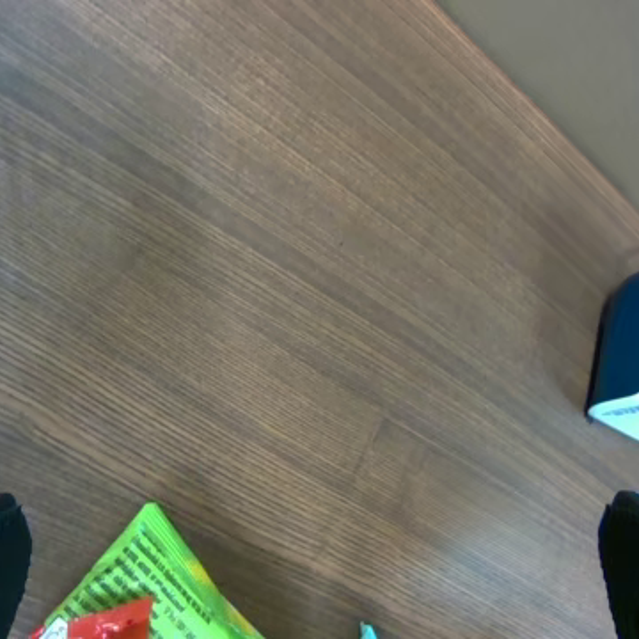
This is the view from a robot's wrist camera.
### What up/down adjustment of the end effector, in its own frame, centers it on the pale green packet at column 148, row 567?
11.9 centimeters down

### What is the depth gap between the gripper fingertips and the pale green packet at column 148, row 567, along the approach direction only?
9.4 centimeters

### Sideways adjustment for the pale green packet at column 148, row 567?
6.8 centimeters to the left

